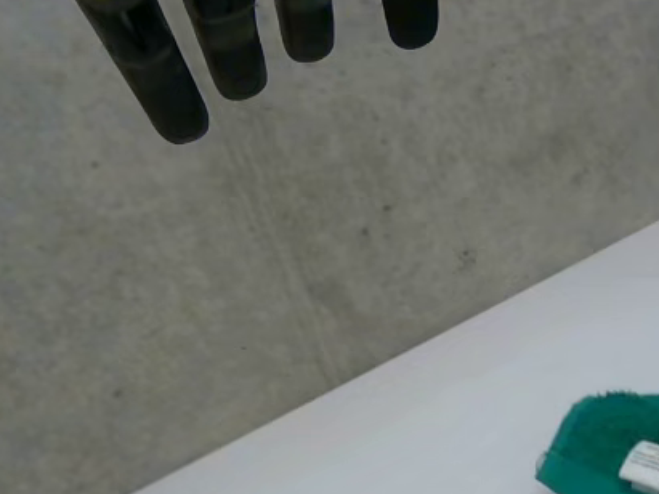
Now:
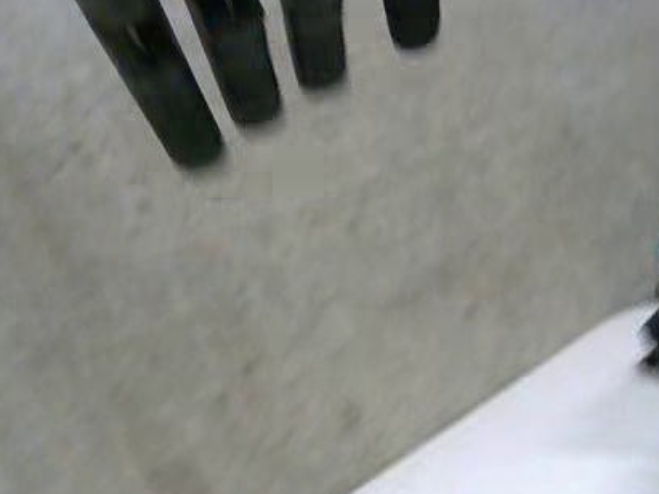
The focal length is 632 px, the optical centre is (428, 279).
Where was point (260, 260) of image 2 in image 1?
[400, 116]
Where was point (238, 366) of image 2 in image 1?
[379, 206]
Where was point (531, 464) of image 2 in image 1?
[627, 300]
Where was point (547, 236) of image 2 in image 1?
[655, 113]
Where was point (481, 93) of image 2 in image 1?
out of view
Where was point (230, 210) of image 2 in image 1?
[377, 70]
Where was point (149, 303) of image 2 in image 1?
[311, 147]
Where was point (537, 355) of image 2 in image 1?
[634, 223]
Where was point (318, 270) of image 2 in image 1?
[448, 128]
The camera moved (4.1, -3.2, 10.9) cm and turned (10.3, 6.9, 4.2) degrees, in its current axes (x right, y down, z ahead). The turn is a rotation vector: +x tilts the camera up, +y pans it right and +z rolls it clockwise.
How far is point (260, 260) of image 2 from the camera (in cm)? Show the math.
Match in image 1: (400, 116)
Lens distortion: small
Corrected for the turn = (400, 116) rotated by (-10.3, -6.9, -4.2) degrees = (317, 237)
Shift in x = 317 - 260 = 57 px
Pixels from centre = 317 - 428 = -111 px
Depth = (focal length * move right - pixels from centre * move ahead) / shift = (632 * 4.1 - (-111) * 10.9) / 57 = (2591.2 - (-1209.9)) / 57 = 3801.1 / 57 = 66.7 cm
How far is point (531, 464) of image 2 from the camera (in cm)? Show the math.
Match in image 1: (627, 300)
Lens distortion: small
Corrected for the turn = (627, 300) rotated by (-10.3, -6.9, -4.2) degrees = (554, 401)
Shift in y = 401 - 464 = -63 px
Pixels from centre = 401 - 279 = 122 px
Depth = (focal length * move down - pixels from centre * move ahead) / shift = (632 * (-3.2) - 122 * 10.9) / (-63) = (-2022.4 - 1329.8) / (-63) = -3352.2 / (-63) = 53.2 cm
